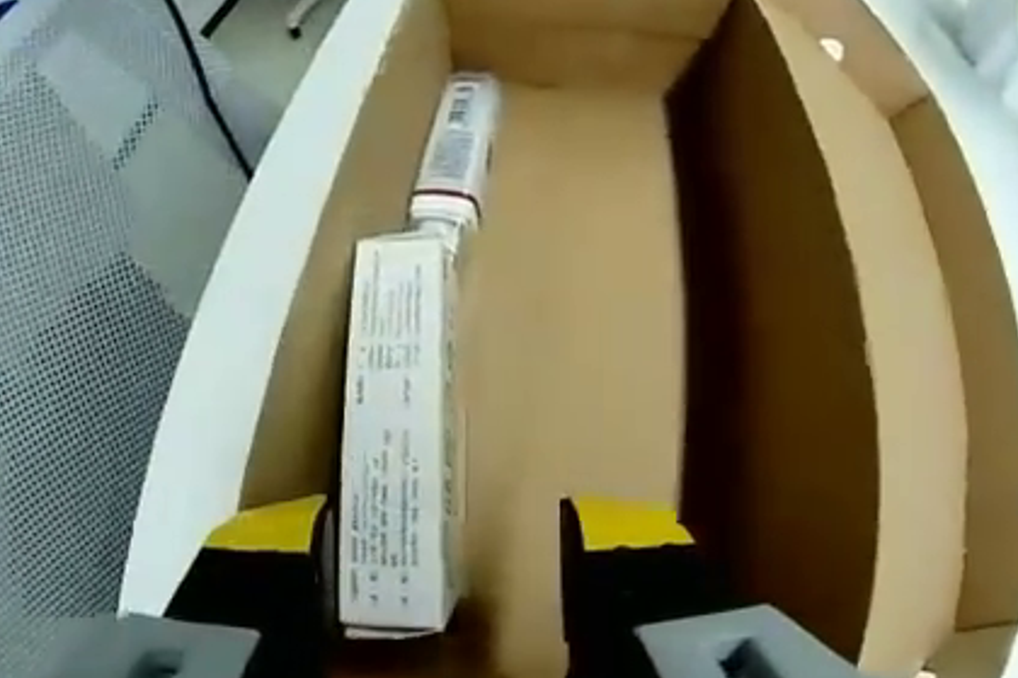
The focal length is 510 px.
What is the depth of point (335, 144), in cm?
27.7
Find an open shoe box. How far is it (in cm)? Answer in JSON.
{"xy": [636, 265], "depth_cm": 21.6}
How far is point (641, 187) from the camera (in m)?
0.235
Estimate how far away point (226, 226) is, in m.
0.290
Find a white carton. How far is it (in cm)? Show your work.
Position in the image: (403, 434)
Opposite edges: (344, 432), (453, 436)
Size in pixels = √((453 − 344)² + (436 − 432)²) = 109 px
Real size ≈ 3.0 cm
Depth = focal length × real size / size in pixels = 510 × 3.0 / 109 = 14.0 cm
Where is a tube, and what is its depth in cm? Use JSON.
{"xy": [459, 141], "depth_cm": 22.3}
